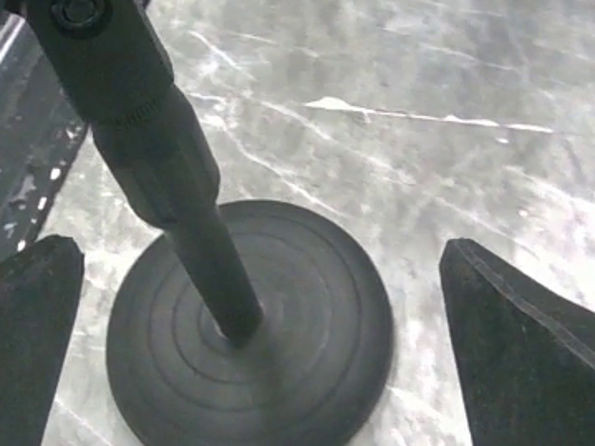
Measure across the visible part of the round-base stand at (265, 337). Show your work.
True span ≈ 10.8 cm
Edge pixels: (120, 410), (379, 280)
Span in the image = √((379 - 120)² + (410 - 280)²) = 290 px
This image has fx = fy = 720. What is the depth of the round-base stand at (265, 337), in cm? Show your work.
Distance from the camera = focal length × true span / span in the image = 720 × 10.8 / 290 = 26.8 cm
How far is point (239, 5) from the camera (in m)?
0.38
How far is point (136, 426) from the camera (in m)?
0.26
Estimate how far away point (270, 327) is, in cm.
27.3
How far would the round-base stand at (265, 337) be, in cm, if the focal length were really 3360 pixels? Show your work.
Distance from the camera = focal length × true span / span in the image = 3360 × 10.8 / 290 = 125.1 cm
